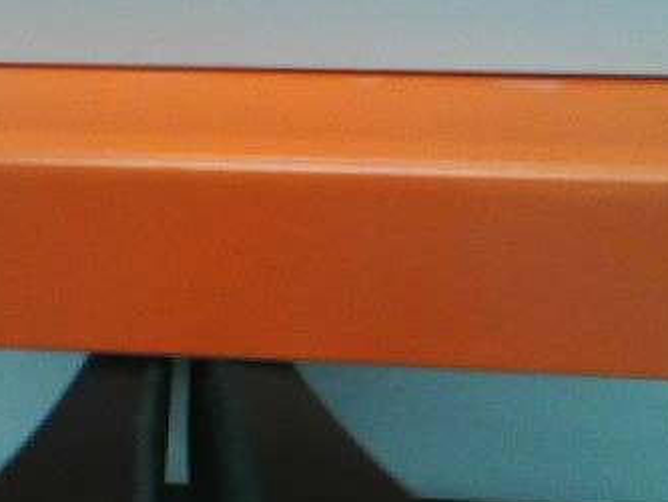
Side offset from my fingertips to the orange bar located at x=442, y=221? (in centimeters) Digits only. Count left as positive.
-2.2

